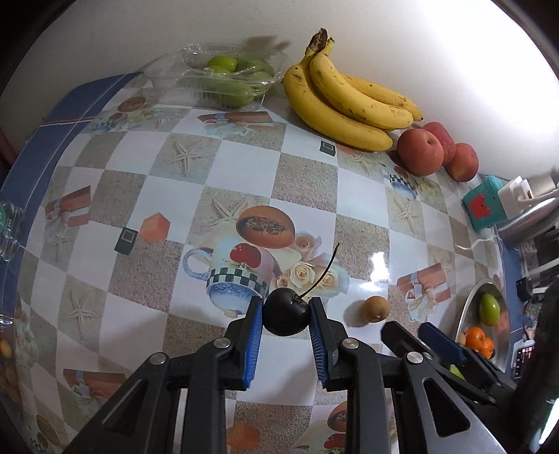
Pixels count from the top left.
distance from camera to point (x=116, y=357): 126 mm
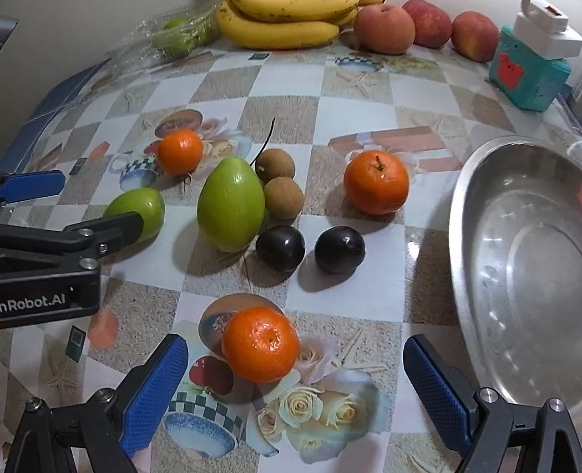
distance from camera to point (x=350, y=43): 287 mm
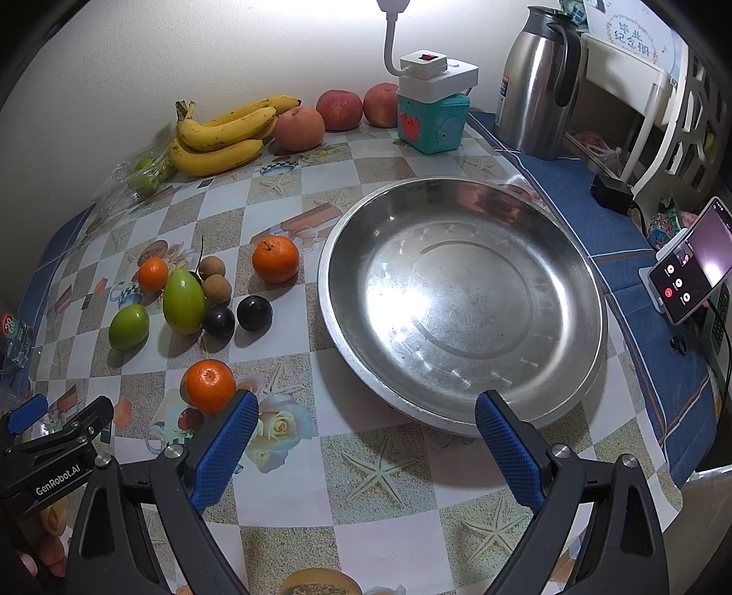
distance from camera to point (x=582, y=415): 160 mm
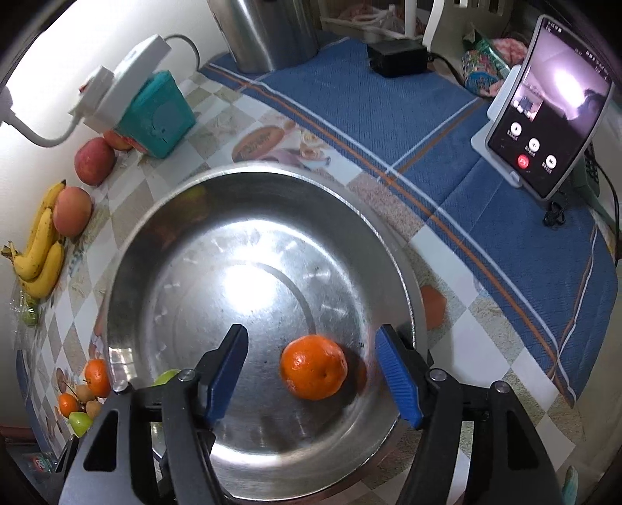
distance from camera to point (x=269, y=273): 162 mm
